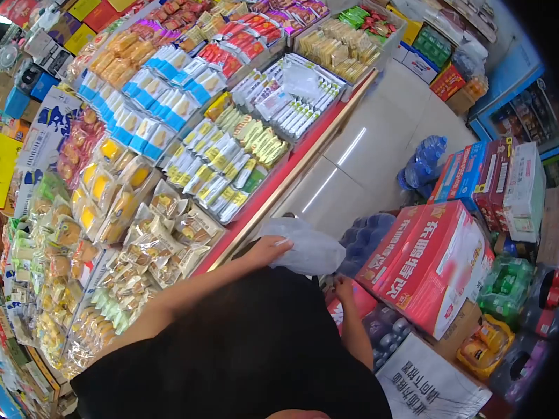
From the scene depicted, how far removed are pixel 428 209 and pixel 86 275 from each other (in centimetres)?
133.8

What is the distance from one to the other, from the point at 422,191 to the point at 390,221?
29.93 inches

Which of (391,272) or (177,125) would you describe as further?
(391,272)

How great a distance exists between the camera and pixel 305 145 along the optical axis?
2.362ft

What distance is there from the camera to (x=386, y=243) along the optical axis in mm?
827

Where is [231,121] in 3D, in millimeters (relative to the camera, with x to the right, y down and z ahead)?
(-134, -260, 581)

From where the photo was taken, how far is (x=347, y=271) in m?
0.97

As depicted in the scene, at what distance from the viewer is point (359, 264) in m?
0.97

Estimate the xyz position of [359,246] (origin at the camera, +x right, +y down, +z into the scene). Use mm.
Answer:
(419, 185, 1046)

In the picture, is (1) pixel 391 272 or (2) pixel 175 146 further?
(1) pixel 391 272

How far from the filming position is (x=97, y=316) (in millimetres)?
527

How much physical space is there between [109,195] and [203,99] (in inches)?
14.40

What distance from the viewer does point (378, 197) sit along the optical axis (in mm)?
1462

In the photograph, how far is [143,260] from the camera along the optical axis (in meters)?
0.54

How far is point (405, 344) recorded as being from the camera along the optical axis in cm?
46.5

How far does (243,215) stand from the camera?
68.5 cm

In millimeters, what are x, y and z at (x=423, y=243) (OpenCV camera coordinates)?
(489, 108, 594)

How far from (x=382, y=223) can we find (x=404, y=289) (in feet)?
1.57

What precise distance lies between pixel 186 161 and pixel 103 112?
0.33 meters

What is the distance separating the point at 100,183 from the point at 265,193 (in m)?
0.52

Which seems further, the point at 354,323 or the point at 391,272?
the point at 391,272
